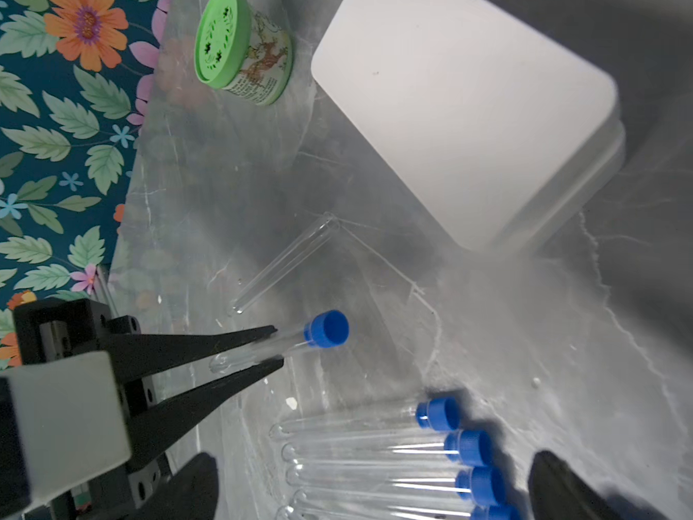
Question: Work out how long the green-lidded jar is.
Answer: About 0.082 m.

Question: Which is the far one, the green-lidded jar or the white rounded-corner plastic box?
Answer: The farther one is the green-lidded jar.

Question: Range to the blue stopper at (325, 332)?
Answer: Depth: 0.160 m.

